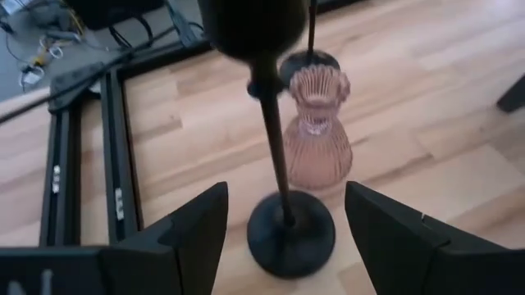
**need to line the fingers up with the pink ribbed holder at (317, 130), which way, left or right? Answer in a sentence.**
Measured against the claw, the pink ribbed holder at (317, 130) lies right.

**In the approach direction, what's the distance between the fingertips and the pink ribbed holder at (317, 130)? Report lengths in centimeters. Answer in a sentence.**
Ignoring sideways offset, the pink ribbed holder at (317, 130) is ahead of the fingertips along the gripper's axis by 9.6 cm.

